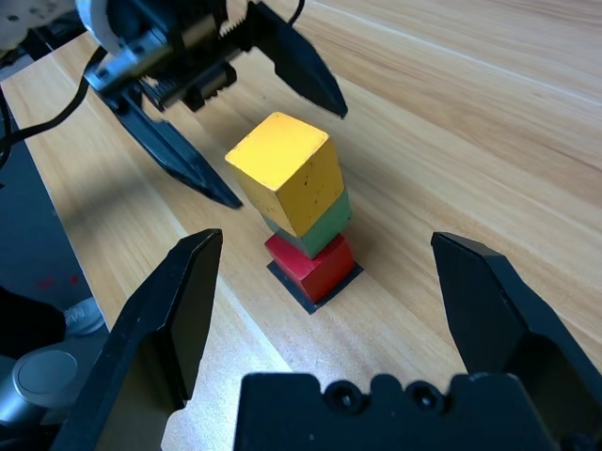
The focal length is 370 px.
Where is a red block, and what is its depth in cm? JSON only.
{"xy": [316, 276], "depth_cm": 23.2}
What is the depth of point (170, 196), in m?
0.346
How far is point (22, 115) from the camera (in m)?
0.517
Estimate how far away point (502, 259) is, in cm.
9.9
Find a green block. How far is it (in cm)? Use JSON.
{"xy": [335, 218], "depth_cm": 22.0}
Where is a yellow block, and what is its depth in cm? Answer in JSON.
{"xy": [285, 163], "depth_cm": 17.6}
